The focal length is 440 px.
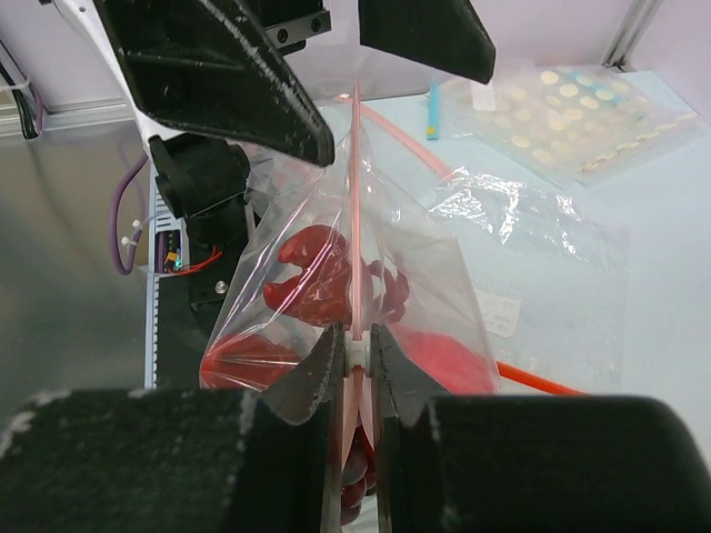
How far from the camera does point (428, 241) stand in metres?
0.522

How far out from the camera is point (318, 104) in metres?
0.686

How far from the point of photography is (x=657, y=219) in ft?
1.908

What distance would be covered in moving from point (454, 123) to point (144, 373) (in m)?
0.537

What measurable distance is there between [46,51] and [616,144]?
2.729 ft

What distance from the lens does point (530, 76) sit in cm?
72.5

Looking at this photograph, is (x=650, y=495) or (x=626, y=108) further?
(x=626, y=108)

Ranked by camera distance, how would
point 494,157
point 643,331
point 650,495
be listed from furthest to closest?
point 494,157 → point 643,331 → point 650,495

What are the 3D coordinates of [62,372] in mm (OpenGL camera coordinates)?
(-298, -104, -429)

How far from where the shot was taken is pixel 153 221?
552mm

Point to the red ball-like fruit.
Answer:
(450, 361)

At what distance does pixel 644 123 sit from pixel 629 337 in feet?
1.331

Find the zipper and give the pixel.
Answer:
(356,222)

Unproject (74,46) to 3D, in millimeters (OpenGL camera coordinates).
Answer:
(-401, 313, -603)

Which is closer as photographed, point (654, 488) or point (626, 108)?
point (654, 488)

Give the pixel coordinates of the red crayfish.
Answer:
(317, 272)

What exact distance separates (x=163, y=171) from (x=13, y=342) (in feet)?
0.828

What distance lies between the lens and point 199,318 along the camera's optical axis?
463mm

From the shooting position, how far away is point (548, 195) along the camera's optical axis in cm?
58.6

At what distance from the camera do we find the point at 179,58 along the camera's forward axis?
0.417 ft
